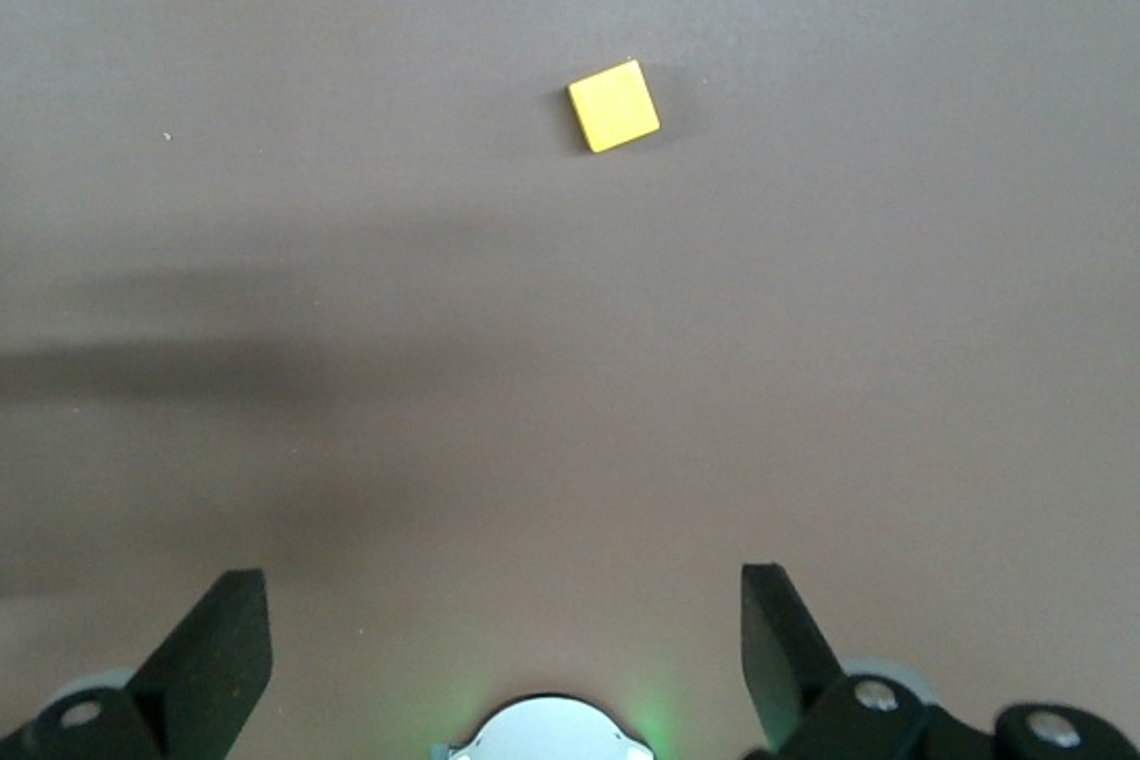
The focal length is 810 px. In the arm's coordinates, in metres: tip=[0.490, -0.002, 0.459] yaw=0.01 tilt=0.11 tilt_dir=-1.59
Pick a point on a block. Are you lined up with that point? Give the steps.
Block: pixel (614, 107)
Where the gripper would land: (540, 225)
Offset right in the picture ≈ 0.053 m
Offset up in the picture ≈ 0.088 m
Picture right, in the arm's axes = (cos(yaw), sin(yaw)) = (cos(0.01), sin(0.01)) = (1.000, 0.010)
Picture up, in the arm's axes = (-sin(yaw), cos(yaw)) = (-0.010, 1.000)
Move = offset right * picture right + offset up * picture up = 0.053 * (1.000, 0.010) + 0.088 * (-0.010, 1.000) = (0.052, 0.089) m
Goal = tip + move = (0.490, -0.002) + (0.052, 0.089) = (0.542, 0.087) m
Distance to move = sqrt(0.052^2 + 0.089^2) = 0.103 m
Lined up (within 0.02 m)? 0.103 >= 0.02, so no
